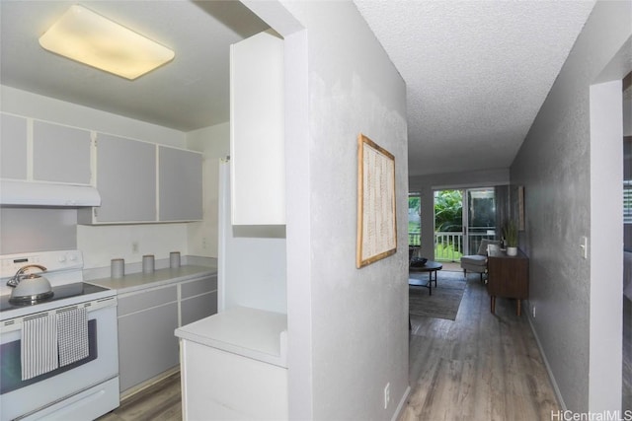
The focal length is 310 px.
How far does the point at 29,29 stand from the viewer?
173 centimetres

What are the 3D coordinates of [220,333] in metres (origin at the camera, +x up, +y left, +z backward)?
(-0.58, 0.45, -1.46)

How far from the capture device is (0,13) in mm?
1588

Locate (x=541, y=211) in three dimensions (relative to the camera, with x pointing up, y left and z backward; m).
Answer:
(-0.01, -2.26, -3.08)

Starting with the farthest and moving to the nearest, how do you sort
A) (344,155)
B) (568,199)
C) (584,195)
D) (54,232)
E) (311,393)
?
(54,232)
(568,199)
(584,195)
(344,155)
(311,393)

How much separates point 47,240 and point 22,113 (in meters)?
1.05

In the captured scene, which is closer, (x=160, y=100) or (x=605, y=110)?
(x=605, y=110)

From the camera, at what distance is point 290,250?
3.84 ft

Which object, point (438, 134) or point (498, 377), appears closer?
point (498, 377)

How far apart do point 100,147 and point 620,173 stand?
3.57 meters

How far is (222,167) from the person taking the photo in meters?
1.85

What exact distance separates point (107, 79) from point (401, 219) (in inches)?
97.3

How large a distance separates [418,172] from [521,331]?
14.0 feet

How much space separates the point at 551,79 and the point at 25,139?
3.88 meters

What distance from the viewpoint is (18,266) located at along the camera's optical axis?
7.55ft

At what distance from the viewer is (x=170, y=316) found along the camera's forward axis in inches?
110

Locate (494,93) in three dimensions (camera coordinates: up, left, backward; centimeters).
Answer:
(99, -150, -259)

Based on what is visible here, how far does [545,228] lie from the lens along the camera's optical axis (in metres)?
2.88

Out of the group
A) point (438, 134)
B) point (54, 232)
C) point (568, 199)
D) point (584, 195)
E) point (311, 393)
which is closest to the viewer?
point (311, 393)

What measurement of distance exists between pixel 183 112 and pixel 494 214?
23.1 ft

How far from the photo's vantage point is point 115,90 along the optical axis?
2.54m

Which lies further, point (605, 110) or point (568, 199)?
point (568, 199)

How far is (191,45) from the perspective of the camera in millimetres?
1930
